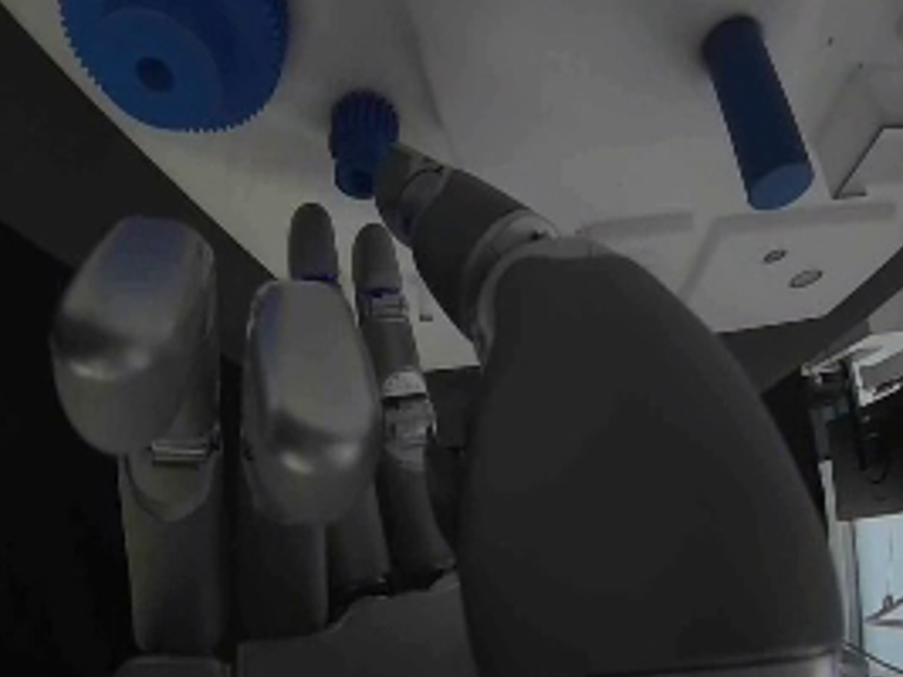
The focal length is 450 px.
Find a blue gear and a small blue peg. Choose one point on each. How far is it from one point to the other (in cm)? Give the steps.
Blue gear: pixel (170, 1), depth ~ 7.8 cm
Small blue peg: pixel (363, 137), depth ~ 12.7 cm
Gap across the image ~ 3.7 cm
Depth gap = 12.7 - 7.8 = 4.9 cm
Distance = sqrt(gap across the image**2 + depth gap**2) = sqrt(3.7**2 + 4.9**2) = 6.1 cm
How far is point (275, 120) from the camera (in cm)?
13.6
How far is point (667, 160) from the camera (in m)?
0.162
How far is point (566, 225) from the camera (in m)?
0.200
